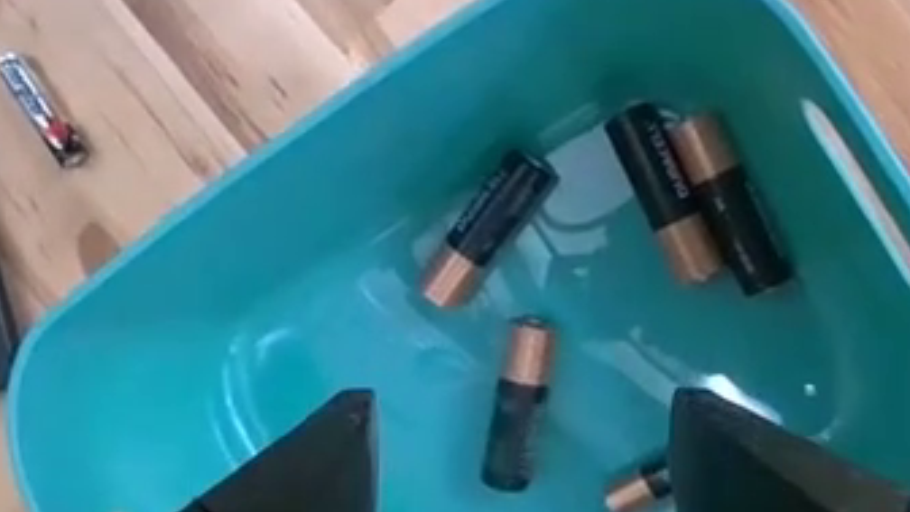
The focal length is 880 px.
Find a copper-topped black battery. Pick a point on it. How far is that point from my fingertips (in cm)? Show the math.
Where the fingertips would meet: pixel (537, 427), depth: about 10.9 cm
Copper-topped black battery: pixel (637, 136), depth: about 23.0 cm
Ahead = object depth - fingertip depth = 23.0 - 10.9 = 12.1 cm
Right of the fingertips: about 3.8 cm
Down from the fingertips: about -5.5 cm
Distance = sqrt(ahead^2 + right^2 + down^2) = sqrt(12.1^2 + 3.8^2 + (-5.5)^2) = 13.8 cm
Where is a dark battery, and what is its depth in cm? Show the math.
Pixel: (716, 174)
Opposite edges: (691, 121), (767, 288)
Span in the image = sqrt((767 - 691)^2 + (288 - 121)^2) = 183 px
True span: about 4.7 cm
Distance = focal length * true span / span in the image = 880 * 4.7 / 183 = 22.6 cm
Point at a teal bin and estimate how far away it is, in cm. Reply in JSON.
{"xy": [258, 312], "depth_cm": 27.6}
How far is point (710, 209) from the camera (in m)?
0.227
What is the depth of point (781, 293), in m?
0.236
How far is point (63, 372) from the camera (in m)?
0.222
